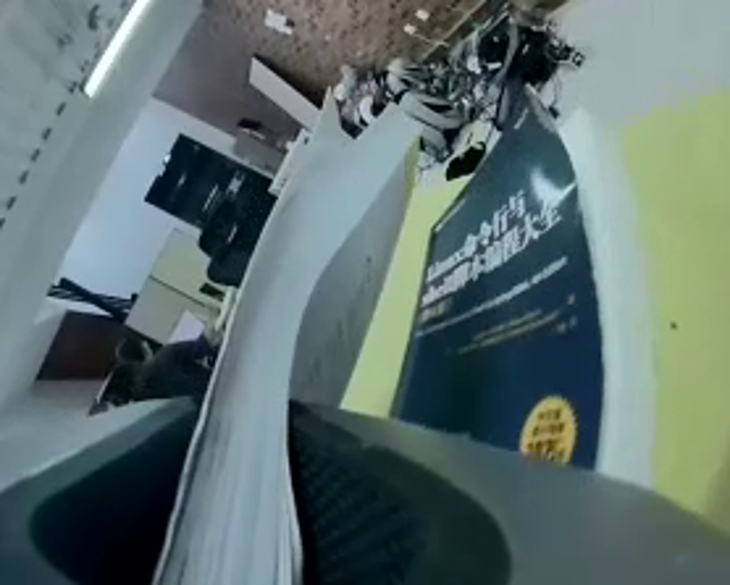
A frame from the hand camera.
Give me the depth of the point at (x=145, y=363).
That's 1.94 m.

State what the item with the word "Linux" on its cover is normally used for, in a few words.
Reading and learning about Linux

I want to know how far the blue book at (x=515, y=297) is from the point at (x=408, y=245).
About 0.30 m.

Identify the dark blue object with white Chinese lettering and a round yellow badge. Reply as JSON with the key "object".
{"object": "book"}

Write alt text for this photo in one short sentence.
A gripper holds a stack of white pages beside a dark blue Linux book, with a tangle of cables behind.

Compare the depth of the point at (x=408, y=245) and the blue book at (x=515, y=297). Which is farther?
That would be the point at (x=408, y=245).

